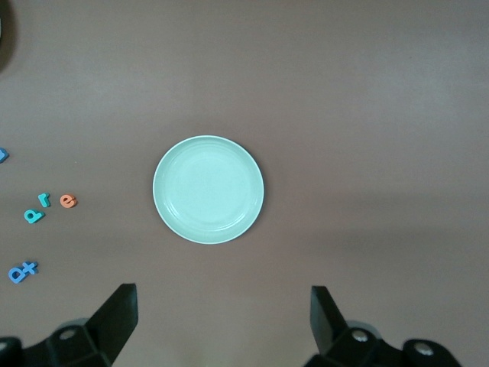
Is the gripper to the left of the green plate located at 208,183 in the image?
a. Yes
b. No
b
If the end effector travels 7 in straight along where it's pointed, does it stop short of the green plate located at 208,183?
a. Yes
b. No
a
